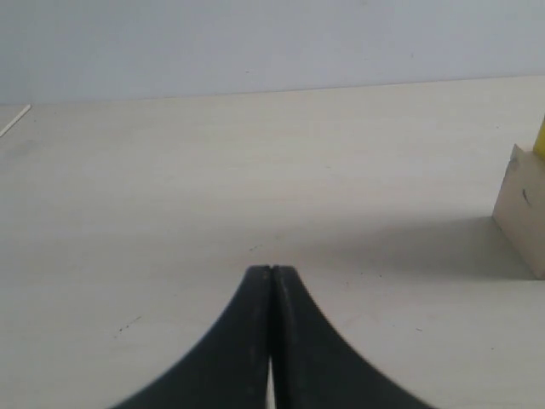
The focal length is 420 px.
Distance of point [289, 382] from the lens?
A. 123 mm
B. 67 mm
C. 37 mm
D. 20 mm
B
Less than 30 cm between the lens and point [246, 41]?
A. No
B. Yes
A
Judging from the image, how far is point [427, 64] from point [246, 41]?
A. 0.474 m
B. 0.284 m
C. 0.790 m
B
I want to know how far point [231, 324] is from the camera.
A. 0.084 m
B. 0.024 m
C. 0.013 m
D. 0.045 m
A
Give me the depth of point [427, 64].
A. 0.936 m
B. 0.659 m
B
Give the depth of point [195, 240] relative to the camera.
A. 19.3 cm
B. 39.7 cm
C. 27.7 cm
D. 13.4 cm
B
